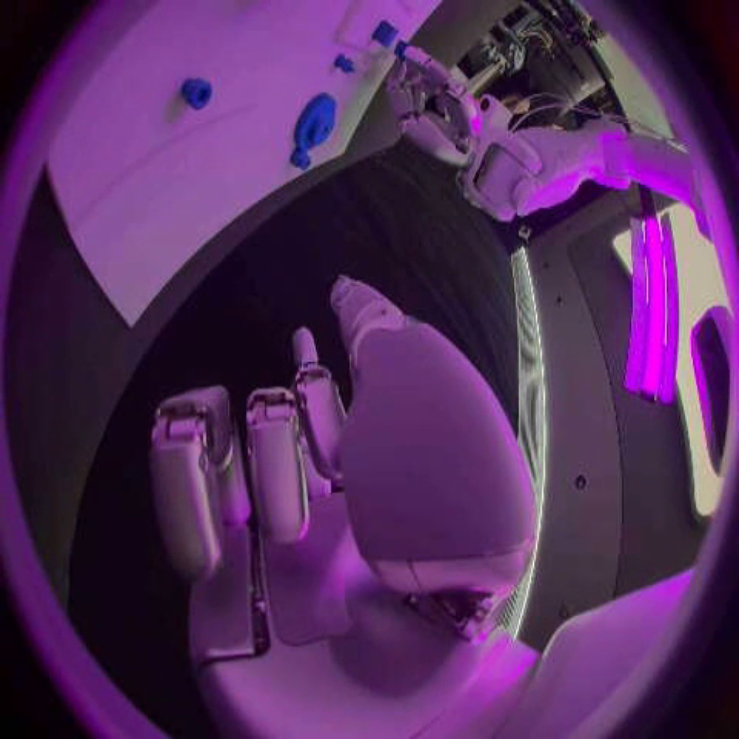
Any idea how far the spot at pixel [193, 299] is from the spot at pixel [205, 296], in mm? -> 16mm
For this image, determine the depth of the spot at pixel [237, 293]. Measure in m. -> 0.24m
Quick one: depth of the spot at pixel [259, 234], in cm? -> 26cm
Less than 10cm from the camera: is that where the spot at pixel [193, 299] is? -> nope
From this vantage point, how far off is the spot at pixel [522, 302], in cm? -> 204cm
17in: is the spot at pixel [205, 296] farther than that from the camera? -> nope
